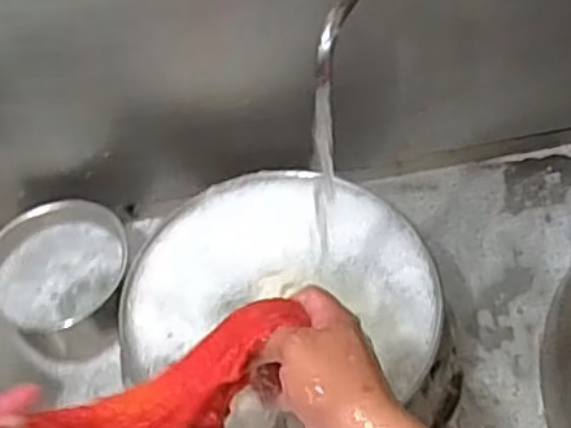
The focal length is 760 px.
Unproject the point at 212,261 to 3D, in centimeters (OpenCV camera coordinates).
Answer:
(-8.0, 5.3, 84.8)

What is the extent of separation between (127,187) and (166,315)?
26.0 centimetres

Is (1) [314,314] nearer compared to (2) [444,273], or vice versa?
(1) [314,314]

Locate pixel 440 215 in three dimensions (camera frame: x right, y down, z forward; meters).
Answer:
(0.210, 0.003, 1.028)

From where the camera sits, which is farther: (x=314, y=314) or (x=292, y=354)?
(x=314, y=314)

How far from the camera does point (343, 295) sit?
82.7 cm

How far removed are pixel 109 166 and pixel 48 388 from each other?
0.286 metres

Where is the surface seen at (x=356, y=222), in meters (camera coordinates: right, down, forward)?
(0.080, 0.010, 0.856)

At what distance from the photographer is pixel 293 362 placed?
0.496m

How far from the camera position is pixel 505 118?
1.032 metres

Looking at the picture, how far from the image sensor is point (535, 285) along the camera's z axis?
0.952m

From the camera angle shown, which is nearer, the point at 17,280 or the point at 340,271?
the point at 340,271

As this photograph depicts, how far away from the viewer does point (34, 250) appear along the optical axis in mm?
948

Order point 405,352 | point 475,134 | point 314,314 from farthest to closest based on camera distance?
1. point 475,134
2. point 405,352
3. point 314,314

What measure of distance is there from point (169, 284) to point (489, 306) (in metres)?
0.399

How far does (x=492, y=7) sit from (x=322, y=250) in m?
0.373

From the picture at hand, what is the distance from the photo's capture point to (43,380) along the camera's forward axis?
93.7 centimetres

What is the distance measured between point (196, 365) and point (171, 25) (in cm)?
49.9

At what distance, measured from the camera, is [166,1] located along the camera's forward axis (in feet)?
2.984

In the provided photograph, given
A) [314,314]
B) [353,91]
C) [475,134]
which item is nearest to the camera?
[314,314]

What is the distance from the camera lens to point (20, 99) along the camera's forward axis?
0.945 meters

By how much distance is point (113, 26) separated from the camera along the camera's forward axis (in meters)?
0.924

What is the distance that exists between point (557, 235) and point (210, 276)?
46.5 cm
